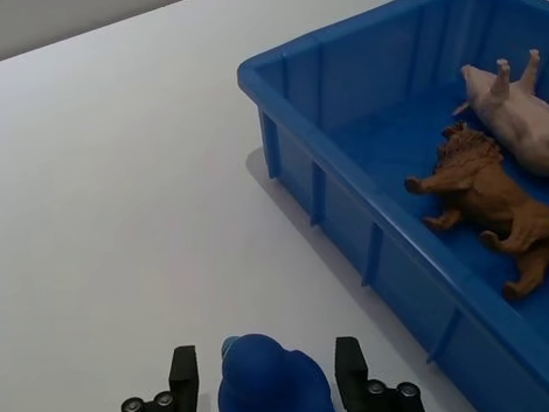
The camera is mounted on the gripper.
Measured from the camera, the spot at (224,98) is 35cm away.
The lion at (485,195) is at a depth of 23cm.
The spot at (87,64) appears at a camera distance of 39cm.
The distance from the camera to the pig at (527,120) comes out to 26cm.
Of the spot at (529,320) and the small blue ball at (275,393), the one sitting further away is the spot at (529,320).
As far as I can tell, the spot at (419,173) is 28cm from the camera.
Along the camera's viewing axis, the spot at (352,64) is 28cm out.
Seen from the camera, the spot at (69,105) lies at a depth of 35cm.
